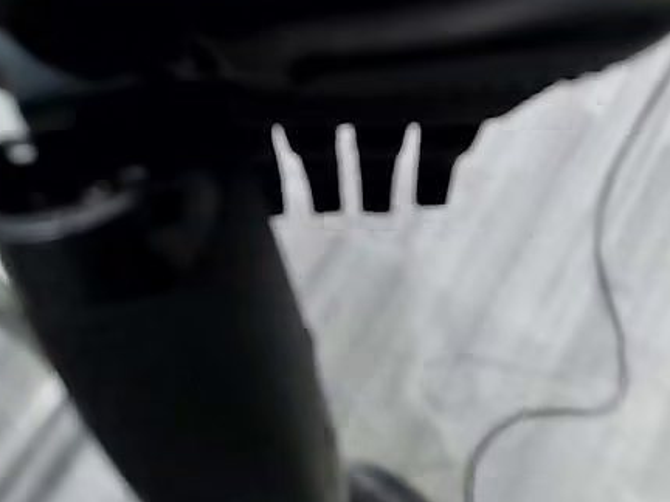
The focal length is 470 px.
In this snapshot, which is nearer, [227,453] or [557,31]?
[557,31]

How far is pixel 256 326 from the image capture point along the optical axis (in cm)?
7.5

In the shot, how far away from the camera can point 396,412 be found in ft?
2.126

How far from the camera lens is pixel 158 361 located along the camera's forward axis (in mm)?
70

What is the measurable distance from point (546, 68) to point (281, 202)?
0.074 metres

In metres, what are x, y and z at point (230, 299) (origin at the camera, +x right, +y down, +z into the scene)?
(-0.015, 0.007, 0.071)

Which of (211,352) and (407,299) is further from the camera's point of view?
(407,299)

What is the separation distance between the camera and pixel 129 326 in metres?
0.066

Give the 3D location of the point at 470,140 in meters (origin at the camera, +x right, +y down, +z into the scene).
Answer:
(0.032, -0.026, 0.106)

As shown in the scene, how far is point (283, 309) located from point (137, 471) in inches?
1.34

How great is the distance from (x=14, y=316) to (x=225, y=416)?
393mm

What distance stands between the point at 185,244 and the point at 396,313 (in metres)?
0.629

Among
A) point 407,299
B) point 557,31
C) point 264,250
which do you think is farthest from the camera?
point 407,299

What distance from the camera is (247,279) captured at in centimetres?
7.2

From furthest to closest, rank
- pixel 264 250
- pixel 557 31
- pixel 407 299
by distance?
1. pixel 407 299
2. pixel 264 250
3. pixel 557 31

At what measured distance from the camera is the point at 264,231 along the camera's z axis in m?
0.075

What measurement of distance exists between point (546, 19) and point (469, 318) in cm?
63.7

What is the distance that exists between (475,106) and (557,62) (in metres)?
0.014

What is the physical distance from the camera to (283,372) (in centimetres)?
8.1

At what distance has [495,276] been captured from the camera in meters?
0.660

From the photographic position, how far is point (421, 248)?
0.687 m

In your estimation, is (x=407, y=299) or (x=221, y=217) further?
(x=407, y=299)

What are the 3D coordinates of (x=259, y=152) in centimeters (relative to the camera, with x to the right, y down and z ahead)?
(-1.3, -1.7, 8.3)
